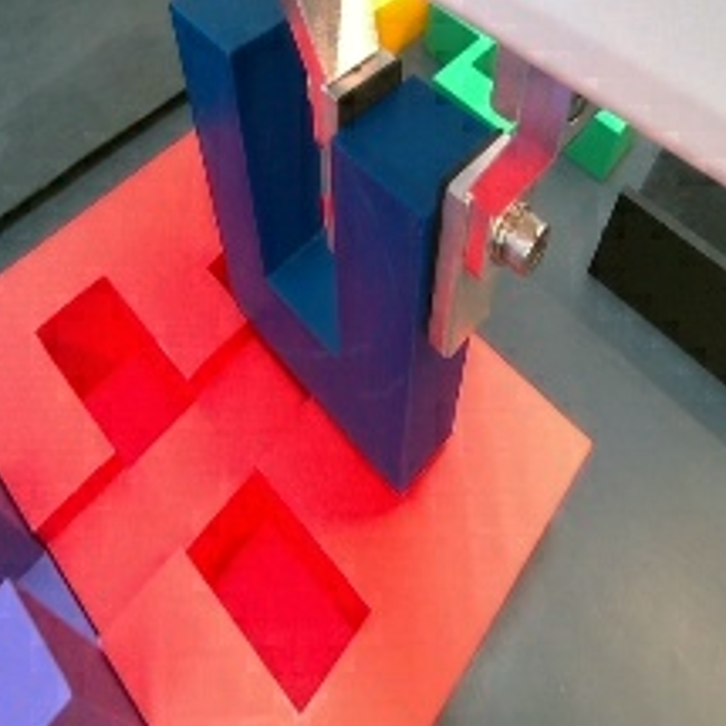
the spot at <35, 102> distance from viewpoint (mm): 325
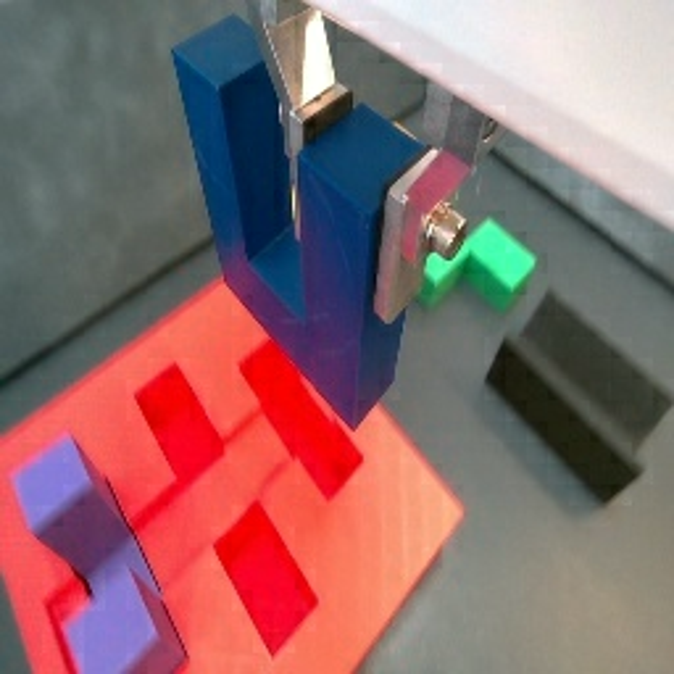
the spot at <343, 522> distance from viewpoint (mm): 259
